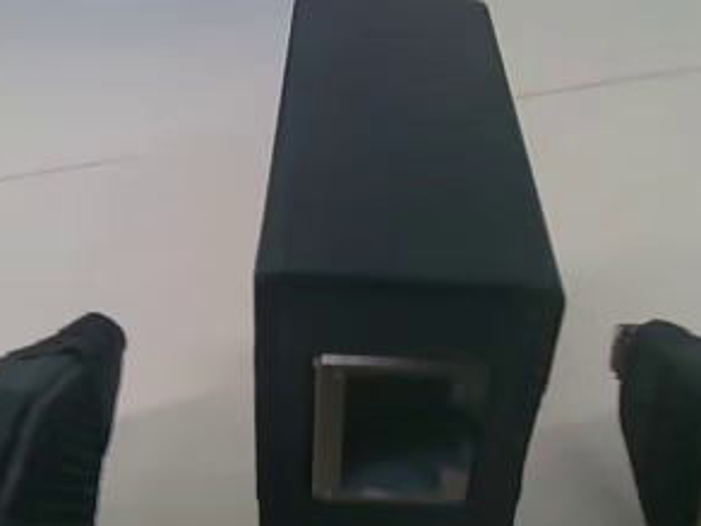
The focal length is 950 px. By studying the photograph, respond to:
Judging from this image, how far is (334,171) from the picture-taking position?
0.271 feet

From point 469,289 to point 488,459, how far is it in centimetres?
1.6

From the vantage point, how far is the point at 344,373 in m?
0.07

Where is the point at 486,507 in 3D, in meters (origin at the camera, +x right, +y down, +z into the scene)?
(0.011, 0.020, 0.079)

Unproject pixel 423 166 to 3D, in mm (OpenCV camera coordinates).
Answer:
(6, -8, 84)

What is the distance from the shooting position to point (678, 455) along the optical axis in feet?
0.28

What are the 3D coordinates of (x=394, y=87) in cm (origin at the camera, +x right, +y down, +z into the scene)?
(0.5, -1.8, 10.0)

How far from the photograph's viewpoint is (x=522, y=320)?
72 mm

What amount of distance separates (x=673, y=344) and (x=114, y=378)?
0.06m

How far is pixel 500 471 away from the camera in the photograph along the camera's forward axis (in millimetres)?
78

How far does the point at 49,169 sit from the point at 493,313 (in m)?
0.14

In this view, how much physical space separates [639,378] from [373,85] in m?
0.04

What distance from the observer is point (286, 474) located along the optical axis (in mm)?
77

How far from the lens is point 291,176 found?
8.2 centimetres

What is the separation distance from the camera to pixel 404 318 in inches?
2.84

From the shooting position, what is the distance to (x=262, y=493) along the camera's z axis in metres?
0.08
